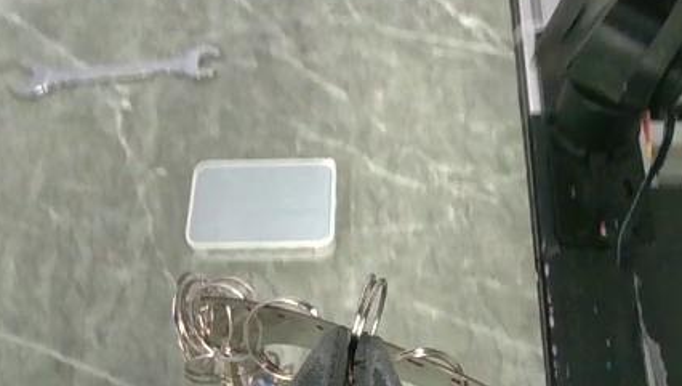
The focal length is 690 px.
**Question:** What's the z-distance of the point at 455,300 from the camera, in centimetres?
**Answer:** ~47.4 centimetres.

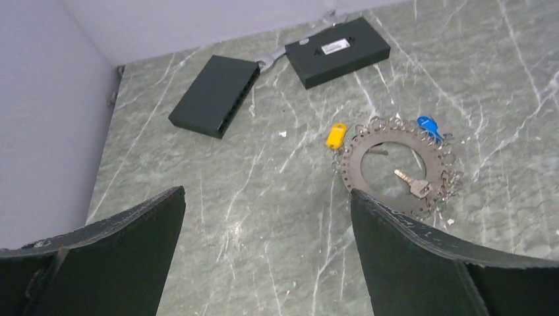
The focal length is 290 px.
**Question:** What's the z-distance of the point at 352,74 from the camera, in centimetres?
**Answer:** ~49.6 centimetres.

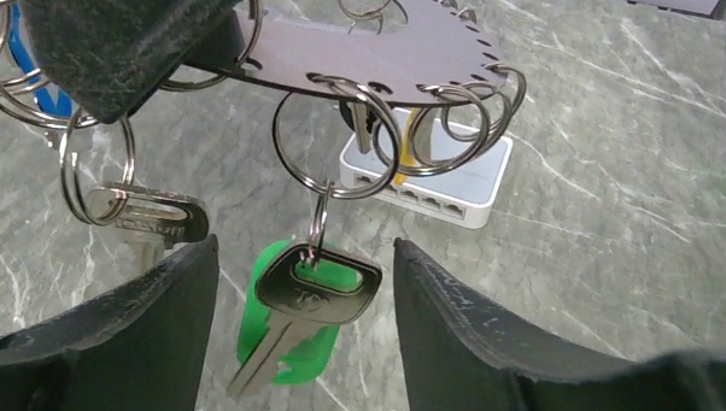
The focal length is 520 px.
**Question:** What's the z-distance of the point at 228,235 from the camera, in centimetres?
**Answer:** ~33.2 centimetres.

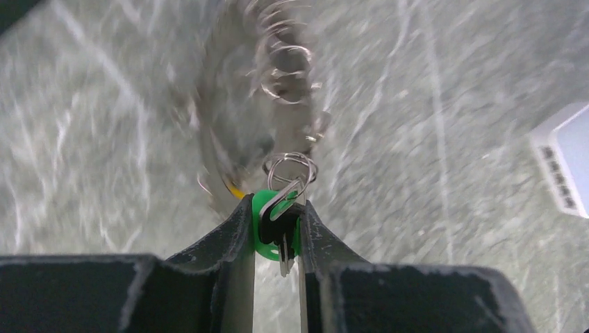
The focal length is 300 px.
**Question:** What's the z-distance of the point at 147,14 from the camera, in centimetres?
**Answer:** ~21.9 centimetres.

